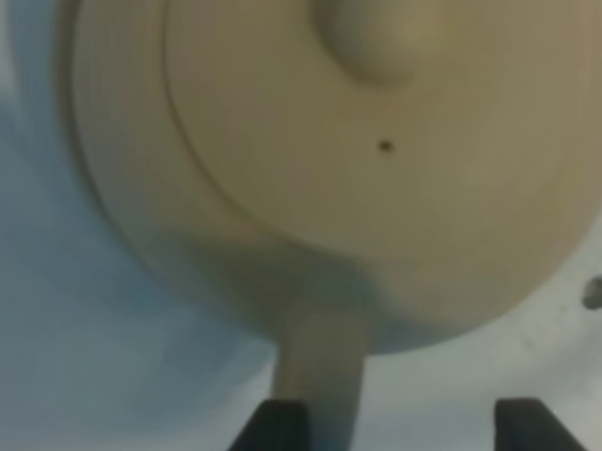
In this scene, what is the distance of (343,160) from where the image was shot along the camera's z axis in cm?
17.1

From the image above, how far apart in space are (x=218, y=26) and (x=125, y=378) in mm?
75

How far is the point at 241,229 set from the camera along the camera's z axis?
0.569 feet

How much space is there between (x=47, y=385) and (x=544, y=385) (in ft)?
0.344

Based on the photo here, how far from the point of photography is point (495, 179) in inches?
6.92

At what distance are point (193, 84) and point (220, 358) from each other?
59 millimetres

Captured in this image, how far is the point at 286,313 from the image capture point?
0.181 metres

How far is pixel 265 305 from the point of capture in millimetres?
181

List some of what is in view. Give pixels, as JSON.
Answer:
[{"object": "teapot", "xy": [361, 78]}]

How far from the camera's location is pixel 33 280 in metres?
0.190

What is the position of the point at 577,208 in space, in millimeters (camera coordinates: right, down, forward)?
(57, -4, 187)

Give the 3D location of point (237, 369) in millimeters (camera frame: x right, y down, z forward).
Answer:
(-13, 30, 195)

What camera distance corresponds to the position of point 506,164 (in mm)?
176

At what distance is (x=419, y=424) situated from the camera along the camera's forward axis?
0.653 ft

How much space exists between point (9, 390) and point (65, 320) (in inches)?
0.70
